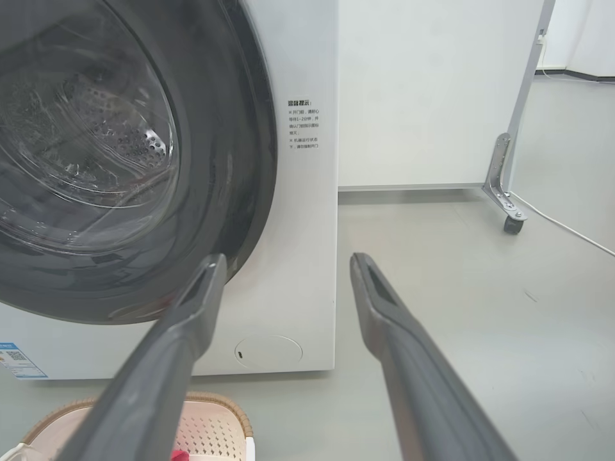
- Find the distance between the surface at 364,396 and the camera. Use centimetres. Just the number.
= 52
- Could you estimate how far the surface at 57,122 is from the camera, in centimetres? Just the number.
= 35
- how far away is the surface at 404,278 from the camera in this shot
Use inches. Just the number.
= 31
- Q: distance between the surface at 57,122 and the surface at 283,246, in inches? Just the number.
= 11
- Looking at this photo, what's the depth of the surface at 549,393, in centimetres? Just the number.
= 50
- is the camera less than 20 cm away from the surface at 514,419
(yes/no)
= no
